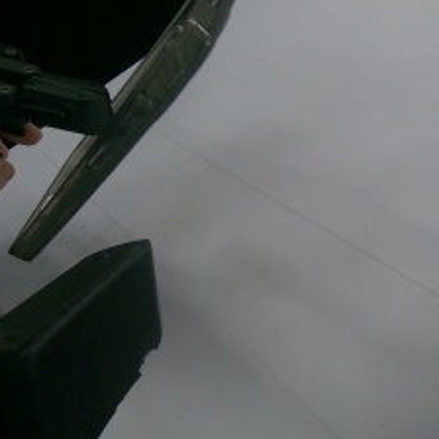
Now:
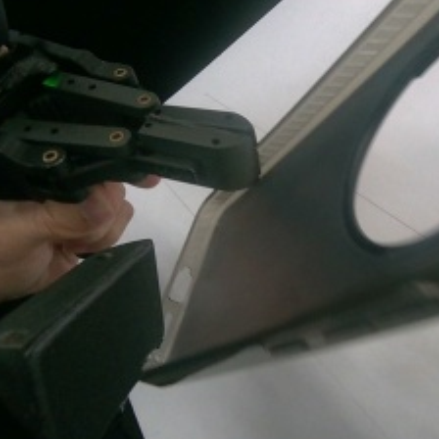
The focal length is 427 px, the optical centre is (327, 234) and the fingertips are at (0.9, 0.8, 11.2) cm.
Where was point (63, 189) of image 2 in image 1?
out of view
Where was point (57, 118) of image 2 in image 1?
out of view
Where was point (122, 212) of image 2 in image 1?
[5, 170]
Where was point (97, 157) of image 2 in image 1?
out of view
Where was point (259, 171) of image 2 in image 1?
[111, 118]
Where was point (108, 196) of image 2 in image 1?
out of view
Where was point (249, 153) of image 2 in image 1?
[105, 106]
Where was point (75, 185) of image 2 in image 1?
out of view
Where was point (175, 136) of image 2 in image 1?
[50, 91]
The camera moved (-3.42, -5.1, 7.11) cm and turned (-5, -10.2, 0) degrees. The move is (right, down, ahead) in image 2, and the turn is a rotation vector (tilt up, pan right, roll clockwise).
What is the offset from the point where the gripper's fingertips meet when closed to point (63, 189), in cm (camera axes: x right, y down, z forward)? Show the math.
Match in image 1: out of view, so can't triangulate
Depth by eye ~ 15.1 cm
Right of the camera = (x - centre x) * depth / focal length = (63 - 327) * 15.1 / 427 = -9.3 cm
Down from the camera = (y - centre y) * depth / focal length = (189 - 234) * 15.1 / 427 = -1.6 cm
Offset = (right, down, depth) - fingertips = (-9.3, -1.6, 15.1) - (0.9, 0.8, 11.2) = (-10.2, -2.4, 3.9) cm
Would the fingertips close on that exact spot? no
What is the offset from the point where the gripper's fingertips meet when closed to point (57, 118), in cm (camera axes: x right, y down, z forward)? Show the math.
Match in image 1: out of view, so can't triangulate
Depth by eye ~ 16.2 cm
Right of the camera = (x - centre x) * depth / focal length = (57 - 327) * 16.2 / 427 = -10.2 cm
Down from the camera = (y - centre y) * depth / focal length = (118 - 234) * 16.2 / 427 = -4.4 cm
Offset = (right, down, depth) - fingertips = (-10.2, -4.4, 16.2) - (0.9, 0.8, 11.2) = (-11.1, -5.2, 5.0) cm
Would the fingertips close on that exact spot? no
